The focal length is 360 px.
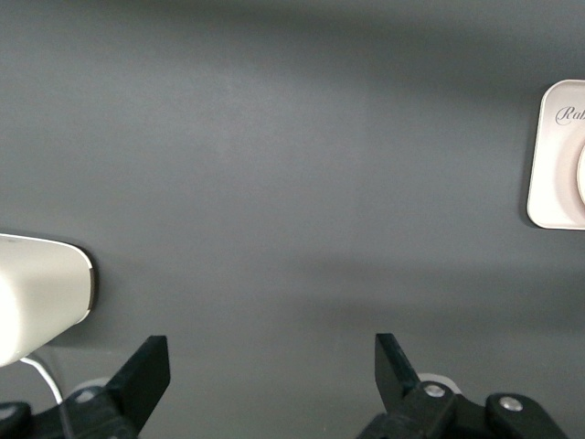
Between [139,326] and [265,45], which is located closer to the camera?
[265,45]

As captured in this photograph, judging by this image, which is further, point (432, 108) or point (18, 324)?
point (432, 108)

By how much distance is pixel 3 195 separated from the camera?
1.834ft

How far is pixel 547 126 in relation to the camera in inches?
20.60

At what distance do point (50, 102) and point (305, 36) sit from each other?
40.0 cm

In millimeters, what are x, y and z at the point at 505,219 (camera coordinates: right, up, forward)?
(330, 7, 553)

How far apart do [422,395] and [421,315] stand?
1.693 ft

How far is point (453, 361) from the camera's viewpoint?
59.0 cm

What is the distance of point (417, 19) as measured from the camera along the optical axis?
512 mm

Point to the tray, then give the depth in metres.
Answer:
(548,183), 0.536 metres

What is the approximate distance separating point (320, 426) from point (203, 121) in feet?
1.79

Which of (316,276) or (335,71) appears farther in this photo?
(316,276)

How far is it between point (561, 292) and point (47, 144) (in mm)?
851

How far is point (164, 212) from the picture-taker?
1.838ft

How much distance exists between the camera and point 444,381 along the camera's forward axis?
595 mm

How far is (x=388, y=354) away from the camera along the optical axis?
129 millimetres

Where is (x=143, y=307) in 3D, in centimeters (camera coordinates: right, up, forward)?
(-25.1, -14.0, 58.5)

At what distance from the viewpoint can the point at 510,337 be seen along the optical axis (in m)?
0.58
